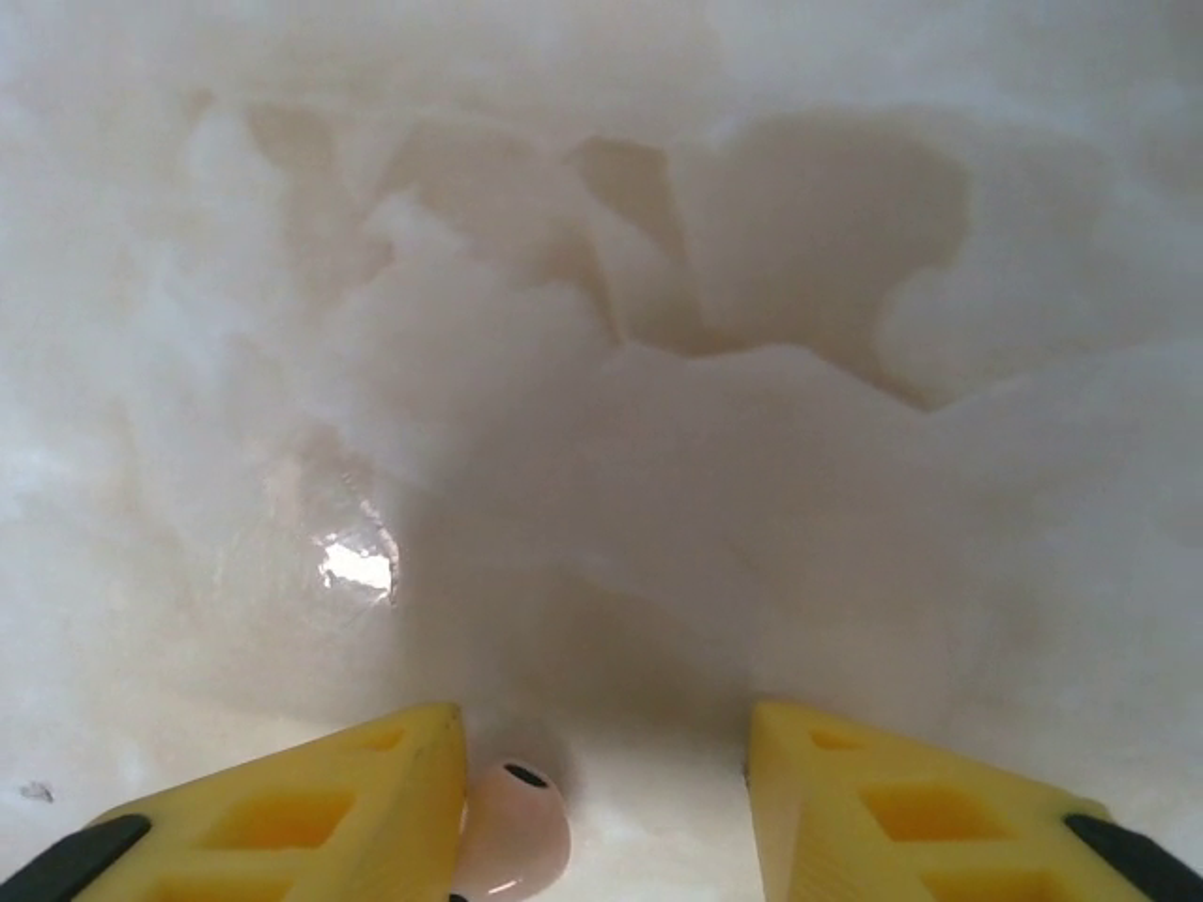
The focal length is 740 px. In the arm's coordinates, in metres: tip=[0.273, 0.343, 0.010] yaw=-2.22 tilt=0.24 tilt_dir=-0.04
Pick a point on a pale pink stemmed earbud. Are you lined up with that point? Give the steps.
Pale pink stemmed earbud: at (510, 827)
Spot straight below the gripper: (608, 731)
Offset right in the picture ≈ -0.012 m
Offset up in the picture ≈ -0.012 m
Picture right, in the arm's axes = (cos(yaw), sin(yaw)) = (cos(-2.22), sin(-2.22)) = (-0.605, -0.797)
Picture up, in the arm's axes = (-sin(yaw), cos(yaw)) = (0.797, -0.605)
Move = offset right × picture right + offset up × picture up = -0.012 × (-0.605, -0.797) + (-0.012) × (0.797, -0.605) = (-0.002, 0.017) m
New position = tip + move = (0.273, 0.343) + (-0.002, 0.017) = (0.271, 0.360) m
Distance to move = √((-0.002)² + 0.017²) = 0.017 m
Lined up (within 0.02 m)? 0.017 < 0.02, so yes
